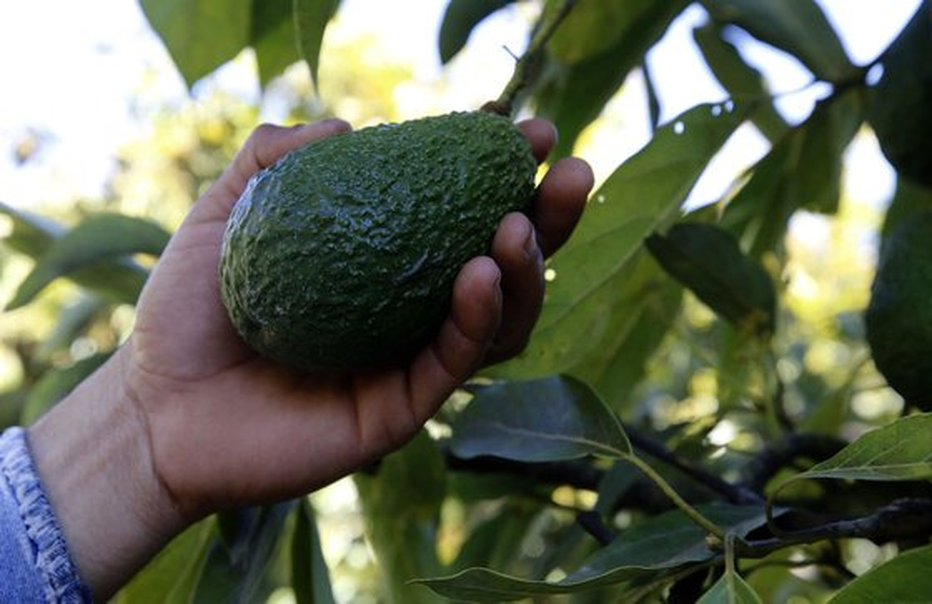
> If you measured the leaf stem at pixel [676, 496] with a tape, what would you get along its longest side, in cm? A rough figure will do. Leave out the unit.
4
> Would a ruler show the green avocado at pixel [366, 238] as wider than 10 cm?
No
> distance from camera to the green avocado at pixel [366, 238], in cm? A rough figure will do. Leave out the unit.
54
